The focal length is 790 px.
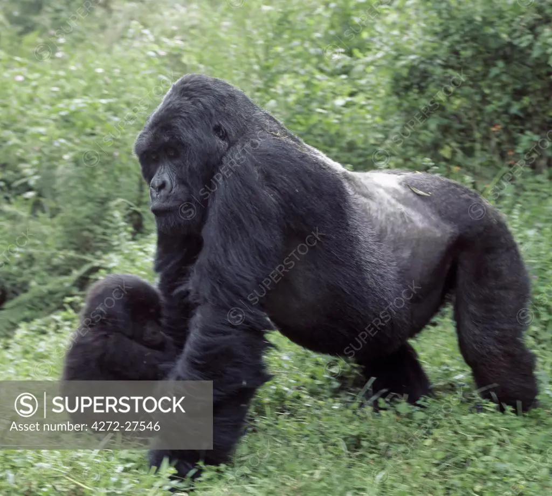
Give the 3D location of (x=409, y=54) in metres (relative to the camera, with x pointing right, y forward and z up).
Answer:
(1.07, 6.30, 1.54)

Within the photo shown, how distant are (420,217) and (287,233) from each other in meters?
0.82

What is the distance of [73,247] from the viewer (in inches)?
257

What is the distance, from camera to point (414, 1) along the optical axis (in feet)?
20.7

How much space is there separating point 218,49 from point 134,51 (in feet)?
3.41

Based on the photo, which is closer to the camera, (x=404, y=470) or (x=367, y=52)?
(x=404, y=470)

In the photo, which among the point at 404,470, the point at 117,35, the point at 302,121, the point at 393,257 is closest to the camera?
the point at 404,470

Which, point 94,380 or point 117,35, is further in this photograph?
point 117,35

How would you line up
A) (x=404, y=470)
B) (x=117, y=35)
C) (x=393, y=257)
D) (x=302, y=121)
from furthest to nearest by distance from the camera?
(x=117, y=35)
(x=302, y=121)
(x=393, y=257)
(x=404, y=470)

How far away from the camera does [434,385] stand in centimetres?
457

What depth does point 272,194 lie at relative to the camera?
11.5ft

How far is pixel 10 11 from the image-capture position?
9.96 meters

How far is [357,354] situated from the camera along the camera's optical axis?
402 centimetres

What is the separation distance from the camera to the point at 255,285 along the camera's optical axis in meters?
3.37

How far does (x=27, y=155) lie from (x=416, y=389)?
4.15 meters

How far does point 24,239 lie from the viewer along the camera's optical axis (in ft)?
21.2

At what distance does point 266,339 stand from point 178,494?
0.77 metres

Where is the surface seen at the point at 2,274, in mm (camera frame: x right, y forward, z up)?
(-2210, 6375, -213)

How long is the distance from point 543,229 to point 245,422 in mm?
2970

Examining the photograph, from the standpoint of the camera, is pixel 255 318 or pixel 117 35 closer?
pixel 255 318

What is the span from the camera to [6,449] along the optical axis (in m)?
3.26

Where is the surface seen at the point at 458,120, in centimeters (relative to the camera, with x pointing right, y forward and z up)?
(150, 650, 105)

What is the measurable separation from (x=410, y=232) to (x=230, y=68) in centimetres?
357
